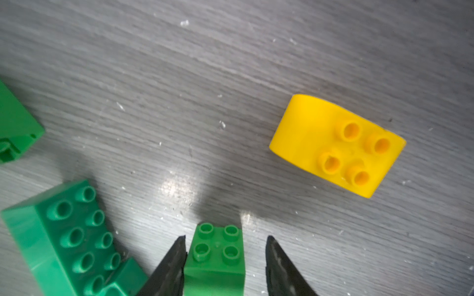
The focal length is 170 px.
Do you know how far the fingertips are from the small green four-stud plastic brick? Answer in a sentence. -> The small green four-stud plastic brick is 0.011 m away.
